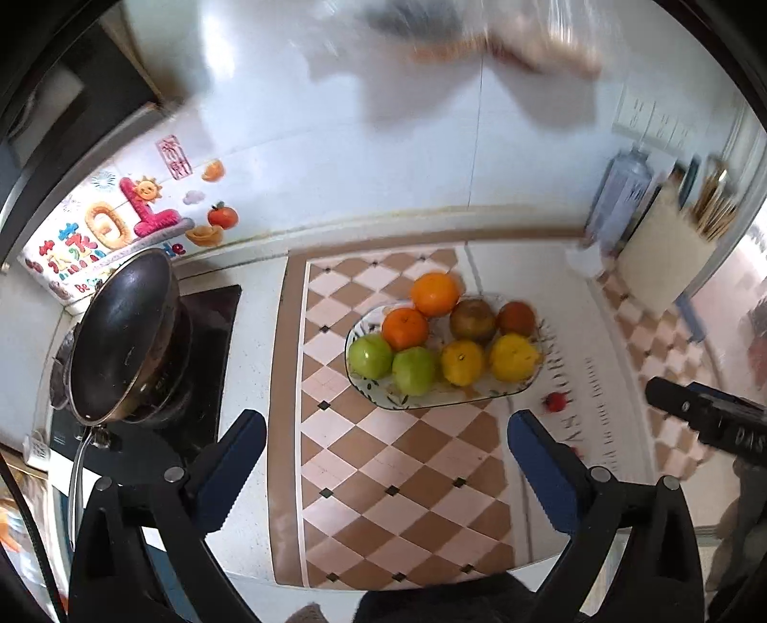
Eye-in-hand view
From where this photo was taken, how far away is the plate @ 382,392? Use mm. 374 millimeters from the camera.
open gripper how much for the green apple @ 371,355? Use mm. Close to 55 millimeters.
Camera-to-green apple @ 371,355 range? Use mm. I'd estimate 351 millimeters.
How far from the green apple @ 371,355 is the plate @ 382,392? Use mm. They're about 57 millimeters apart.
